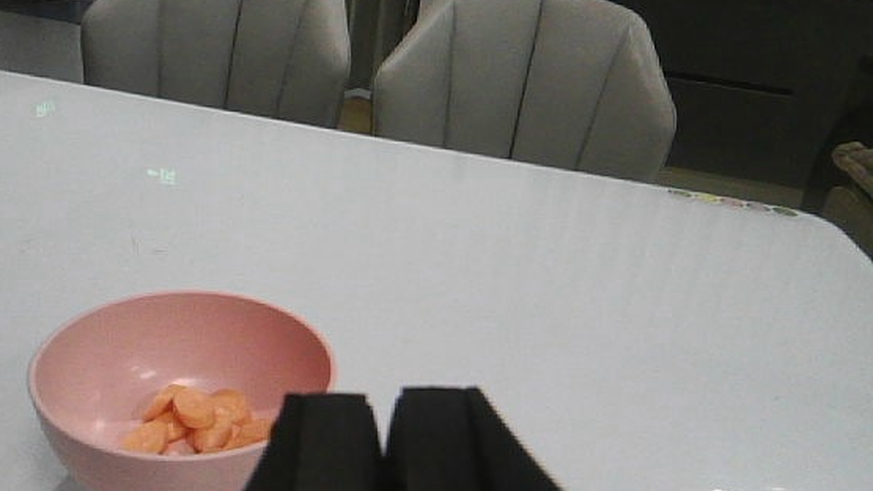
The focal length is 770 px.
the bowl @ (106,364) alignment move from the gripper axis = 133 mm left; 124 mm down
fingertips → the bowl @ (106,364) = 301 mm
